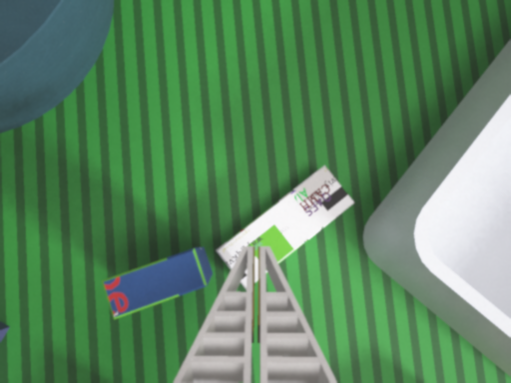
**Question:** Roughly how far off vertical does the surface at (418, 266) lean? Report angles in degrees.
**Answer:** 0 degrees

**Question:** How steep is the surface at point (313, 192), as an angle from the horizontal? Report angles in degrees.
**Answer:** 0 degrees

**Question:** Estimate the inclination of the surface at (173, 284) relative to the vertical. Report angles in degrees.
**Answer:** 90 degrees

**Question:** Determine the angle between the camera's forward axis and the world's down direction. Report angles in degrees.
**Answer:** 8 degrees

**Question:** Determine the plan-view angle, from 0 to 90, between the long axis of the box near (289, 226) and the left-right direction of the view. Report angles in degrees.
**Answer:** 38 degrees

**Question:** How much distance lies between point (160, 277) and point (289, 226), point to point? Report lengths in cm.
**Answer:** 8 centimeters

